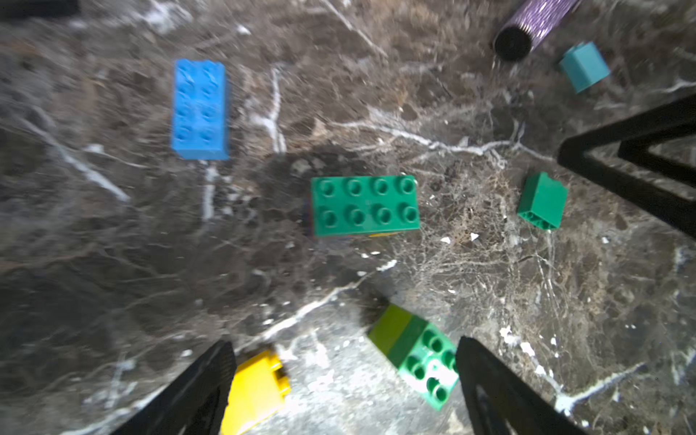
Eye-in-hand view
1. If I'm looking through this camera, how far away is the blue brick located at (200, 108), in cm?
Its depth is about 17.3 cm.
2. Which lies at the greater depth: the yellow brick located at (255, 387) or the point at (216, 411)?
Probably the yellow brick located at (255, 387).
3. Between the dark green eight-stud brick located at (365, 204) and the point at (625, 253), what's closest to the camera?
Closer: the dark green eight-stud brick located at (365, 204)
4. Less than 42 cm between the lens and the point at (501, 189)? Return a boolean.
True
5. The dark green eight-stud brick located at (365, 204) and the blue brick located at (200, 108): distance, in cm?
Straight line: 13.4 cm.
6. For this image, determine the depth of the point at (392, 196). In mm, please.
Close to 147 mm.
